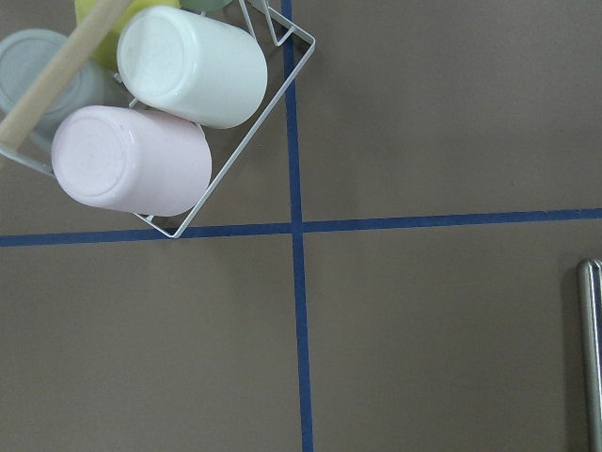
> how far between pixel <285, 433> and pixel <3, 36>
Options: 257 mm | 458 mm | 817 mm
458 mm
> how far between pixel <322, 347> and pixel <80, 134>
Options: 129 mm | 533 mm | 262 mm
262 mm
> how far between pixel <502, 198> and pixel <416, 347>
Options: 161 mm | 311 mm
161 mm
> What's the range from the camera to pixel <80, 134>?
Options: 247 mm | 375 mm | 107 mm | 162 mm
247 mm
